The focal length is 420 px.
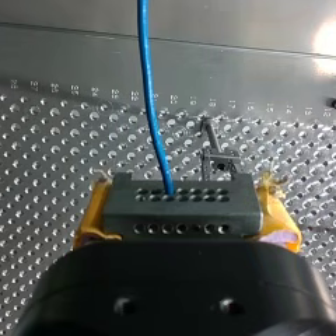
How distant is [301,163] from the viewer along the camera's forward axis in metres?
0.45

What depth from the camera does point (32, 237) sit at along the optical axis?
1.615 feet

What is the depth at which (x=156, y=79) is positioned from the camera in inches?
16.62

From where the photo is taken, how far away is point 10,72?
0.42 m

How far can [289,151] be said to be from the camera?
44.8 centimetres

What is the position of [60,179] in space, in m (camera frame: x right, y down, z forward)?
(-0.117, 0.013, 0.463)

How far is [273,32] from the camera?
1.327 feet

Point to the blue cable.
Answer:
(148, 91)

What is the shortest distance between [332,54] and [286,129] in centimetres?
8.6

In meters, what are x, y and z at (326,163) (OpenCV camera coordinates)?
(0.174, -0.005, 0.454)

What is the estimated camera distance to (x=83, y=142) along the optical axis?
1.473 feet

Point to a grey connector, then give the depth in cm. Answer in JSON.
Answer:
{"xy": [178, 213], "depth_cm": 11.0}

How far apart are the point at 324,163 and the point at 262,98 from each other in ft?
0.34

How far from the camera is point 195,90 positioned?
1.397ft

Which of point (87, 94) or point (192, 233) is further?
point (87, 94)

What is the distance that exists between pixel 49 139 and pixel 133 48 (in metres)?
0.13

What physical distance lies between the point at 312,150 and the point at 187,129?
5.44 inches

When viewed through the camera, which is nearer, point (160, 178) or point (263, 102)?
point (263, 102)
